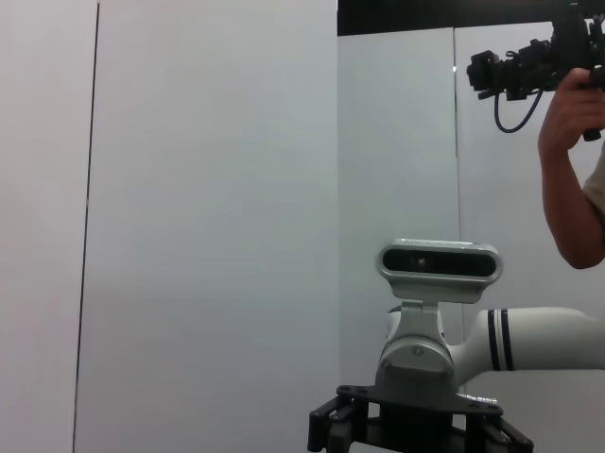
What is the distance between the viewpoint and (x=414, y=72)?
5.013 feet

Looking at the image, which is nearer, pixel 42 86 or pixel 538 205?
pixel 42 86

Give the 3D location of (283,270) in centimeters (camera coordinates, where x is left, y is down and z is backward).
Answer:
(2.0, 6.3, -87.6)

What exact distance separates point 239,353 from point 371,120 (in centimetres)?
86.6

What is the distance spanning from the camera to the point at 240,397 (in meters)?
0.84

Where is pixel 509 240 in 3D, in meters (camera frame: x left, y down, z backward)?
(-0.529, 0.027, -1.440)

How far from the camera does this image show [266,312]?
2.830 feet

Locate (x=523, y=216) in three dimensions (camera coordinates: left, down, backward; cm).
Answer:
(-56.5, -3.2, -144.5)

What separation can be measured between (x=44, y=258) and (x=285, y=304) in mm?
339

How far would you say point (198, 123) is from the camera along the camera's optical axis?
914mm

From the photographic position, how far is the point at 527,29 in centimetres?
153.3

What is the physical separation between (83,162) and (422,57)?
0.99 m

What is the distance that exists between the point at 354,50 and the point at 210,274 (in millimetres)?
925

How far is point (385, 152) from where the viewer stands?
150.2 centimetres

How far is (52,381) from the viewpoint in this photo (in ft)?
2.53

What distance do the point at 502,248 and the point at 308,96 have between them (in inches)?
29.73

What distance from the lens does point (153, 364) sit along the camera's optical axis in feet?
2.76

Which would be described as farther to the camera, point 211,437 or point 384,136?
point 384,136

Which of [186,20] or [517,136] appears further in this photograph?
[517,136]

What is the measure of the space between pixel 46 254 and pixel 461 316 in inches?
39.60

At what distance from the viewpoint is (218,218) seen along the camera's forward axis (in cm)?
88.8
